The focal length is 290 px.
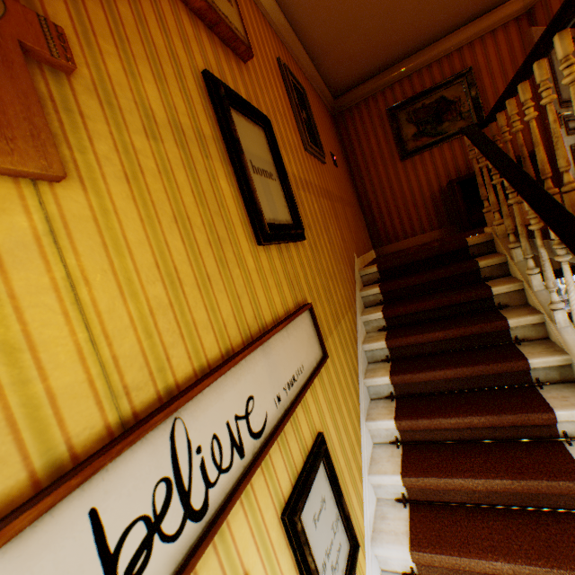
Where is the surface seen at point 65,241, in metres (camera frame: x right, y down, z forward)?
(-0.58, -0.12, 0.75)

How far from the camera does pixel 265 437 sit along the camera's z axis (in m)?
1.23

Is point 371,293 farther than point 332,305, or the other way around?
point 371,293

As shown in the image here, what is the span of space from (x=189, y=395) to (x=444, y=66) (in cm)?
655

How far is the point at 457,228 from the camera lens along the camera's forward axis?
5.30m

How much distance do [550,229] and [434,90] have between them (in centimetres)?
454

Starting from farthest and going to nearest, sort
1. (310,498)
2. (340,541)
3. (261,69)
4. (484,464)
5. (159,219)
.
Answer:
1. (261,69)
2. (484,464)
3. (340,541)
4. (310,498)
5. (159,219)

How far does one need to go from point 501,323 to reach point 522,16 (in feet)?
17.2

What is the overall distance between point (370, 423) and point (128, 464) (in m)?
2.26

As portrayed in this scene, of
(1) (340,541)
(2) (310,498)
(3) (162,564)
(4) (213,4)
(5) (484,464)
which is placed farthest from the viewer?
(5) (484,464)

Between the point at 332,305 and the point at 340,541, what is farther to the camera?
the point at 332,305

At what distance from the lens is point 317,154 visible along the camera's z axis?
349cm

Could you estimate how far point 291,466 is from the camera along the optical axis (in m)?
1.39

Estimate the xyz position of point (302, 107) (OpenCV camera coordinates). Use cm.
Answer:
(18, -219, 350)

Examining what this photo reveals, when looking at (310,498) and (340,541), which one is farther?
(340,541)

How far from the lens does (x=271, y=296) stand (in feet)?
5.44

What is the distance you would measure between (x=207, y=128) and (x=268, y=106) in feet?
3.99

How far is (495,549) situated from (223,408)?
195 cm

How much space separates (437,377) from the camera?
2.55 metres

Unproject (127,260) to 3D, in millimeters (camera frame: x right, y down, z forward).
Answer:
(-501, -86, 897)

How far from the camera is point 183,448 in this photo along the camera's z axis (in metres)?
0.87

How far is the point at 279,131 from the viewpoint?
2559 mm

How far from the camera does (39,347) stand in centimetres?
65
